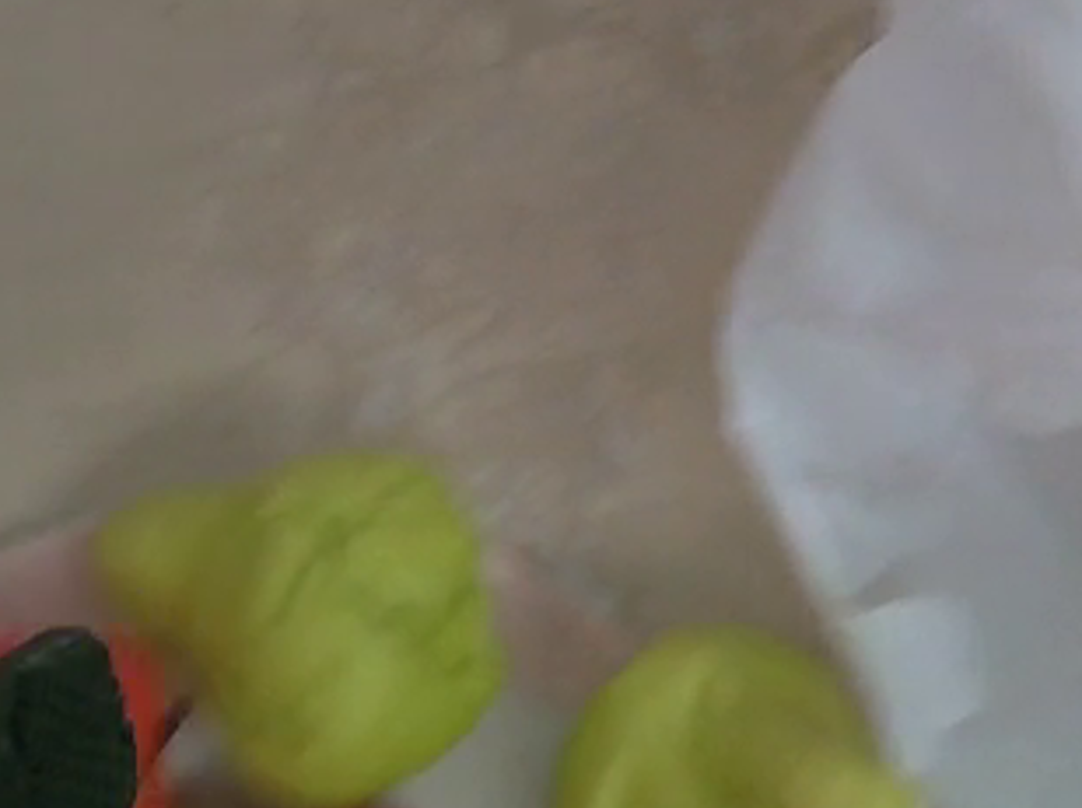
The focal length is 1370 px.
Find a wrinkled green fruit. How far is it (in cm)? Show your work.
Location: (320, 596)
Edges: (243, 484), (419, 766)
Apparent size = √((419 - 243)² + (766 - 484)²) = 332 px
Physical size ≈ 6.5 cm
Depth = focal length × physical size / apparent size = 1370 × 6.5 / 332 = 26.8 cm
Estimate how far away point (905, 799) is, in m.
0.245
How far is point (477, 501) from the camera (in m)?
0.341
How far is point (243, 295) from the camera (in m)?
0.348
